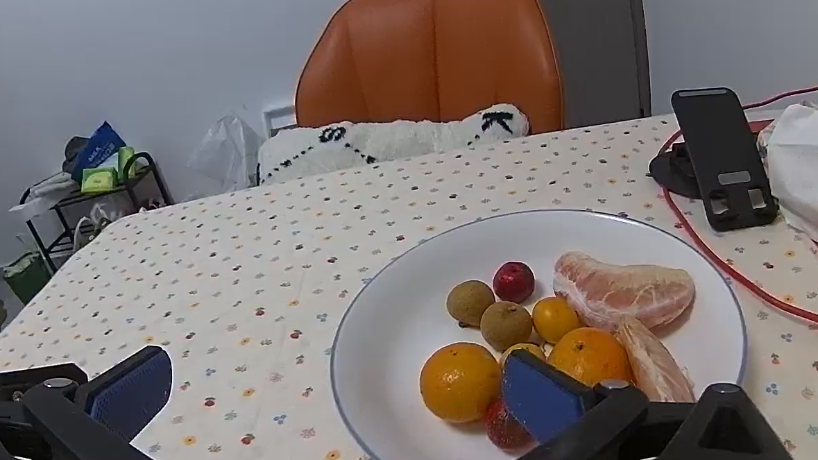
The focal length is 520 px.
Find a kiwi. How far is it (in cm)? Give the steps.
Pixel: (471, 297)
Opposite edges: (455, 320), (482, 282)
Span in the image = √((482 − 455)² + (320 − 282)²) = 47 px
Actual span ≈ 2.6 cm
Distance from the camera = focal length × actual span / span in the image = 520 × 2.6 / 47 = 28.8 cm
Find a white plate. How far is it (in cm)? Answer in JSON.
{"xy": [397, 322], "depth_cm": 28.8}
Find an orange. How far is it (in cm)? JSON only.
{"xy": [459, 378], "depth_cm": 22.1}
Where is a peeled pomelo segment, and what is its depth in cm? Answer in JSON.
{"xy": [606, 294], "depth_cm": 24.4}
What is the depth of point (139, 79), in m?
1.83
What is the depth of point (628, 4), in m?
1.43
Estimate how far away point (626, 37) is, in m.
1.49
